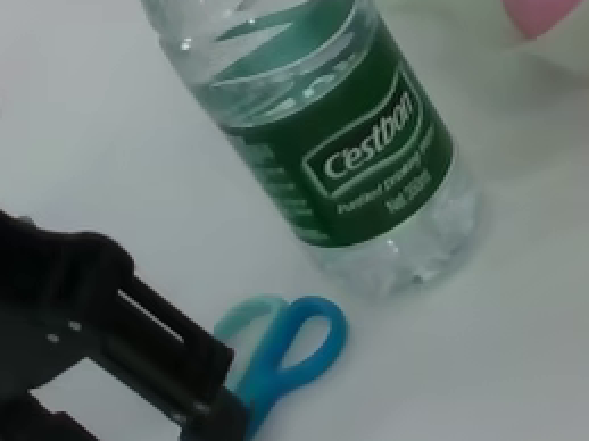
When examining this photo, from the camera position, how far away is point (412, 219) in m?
0.409

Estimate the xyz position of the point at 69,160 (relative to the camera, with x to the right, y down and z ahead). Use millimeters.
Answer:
(-99, -27, 608)

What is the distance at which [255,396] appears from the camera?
0.425 m

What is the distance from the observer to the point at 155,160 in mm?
571

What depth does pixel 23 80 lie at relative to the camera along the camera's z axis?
69.2 centimetres

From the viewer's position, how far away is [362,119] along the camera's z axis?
383 mm

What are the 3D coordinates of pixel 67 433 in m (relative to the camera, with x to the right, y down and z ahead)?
(-0.068, 0.064, 0.417)

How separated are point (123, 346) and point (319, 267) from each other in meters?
0.102

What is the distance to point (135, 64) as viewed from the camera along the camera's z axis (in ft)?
2.106

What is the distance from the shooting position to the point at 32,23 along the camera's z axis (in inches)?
29.04

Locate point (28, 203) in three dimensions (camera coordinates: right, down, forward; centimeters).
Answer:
(-11.5, -0.7, 59.9)

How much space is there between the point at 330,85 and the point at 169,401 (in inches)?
3.78

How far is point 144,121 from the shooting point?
1.965 ft

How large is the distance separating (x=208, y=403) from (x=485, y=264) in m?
0.103

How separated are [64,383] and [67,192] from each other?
121mm

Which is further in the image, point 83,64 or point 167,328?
point 83,64

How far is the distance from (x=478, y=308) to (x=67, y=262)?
0.132m

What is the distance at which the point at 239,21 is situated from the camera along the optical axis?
360mm
